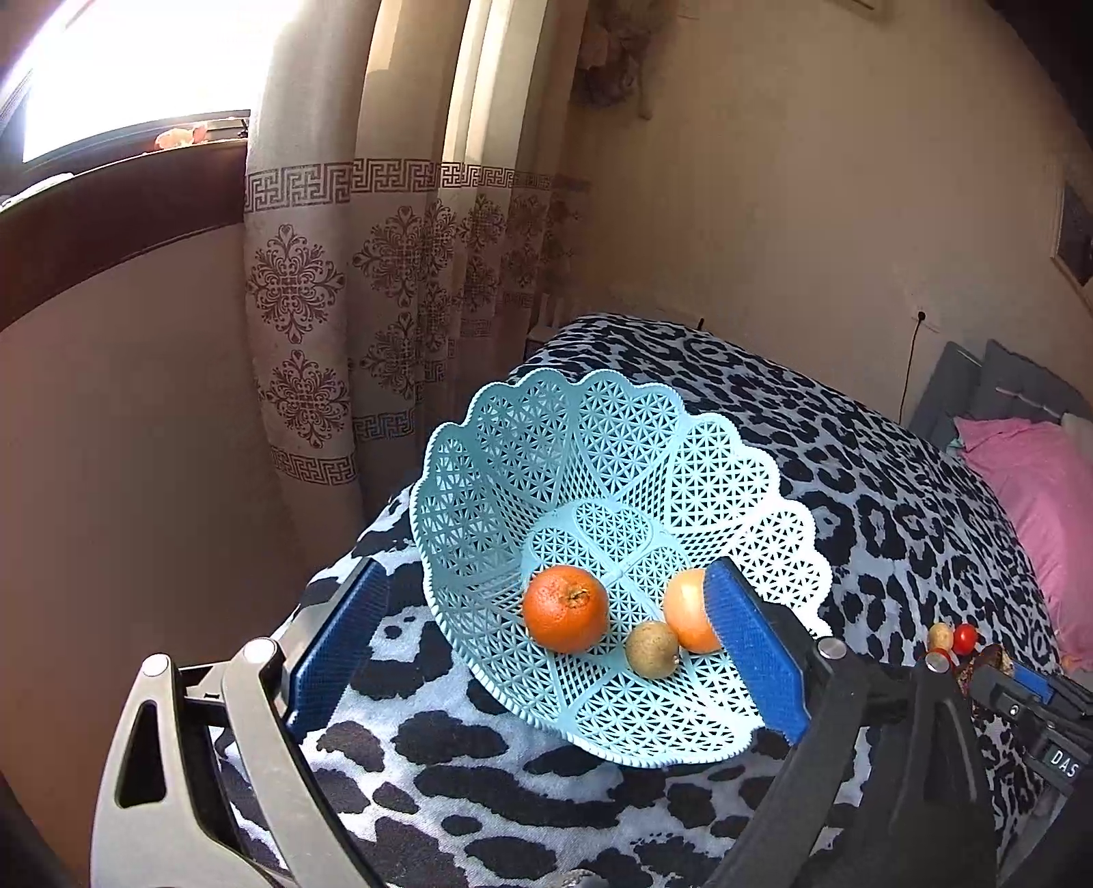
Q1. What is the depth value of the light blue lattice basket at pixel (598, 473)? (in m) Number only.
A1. 0.263

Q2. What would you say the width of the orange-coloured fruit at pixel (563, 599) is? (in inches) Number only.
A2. 1.4

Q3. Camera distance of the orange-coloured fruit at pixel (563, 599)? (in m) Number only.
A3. 0.168

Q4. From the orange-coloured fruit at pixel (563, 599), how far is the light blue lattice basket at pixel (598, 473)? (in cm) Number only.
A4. 10.9

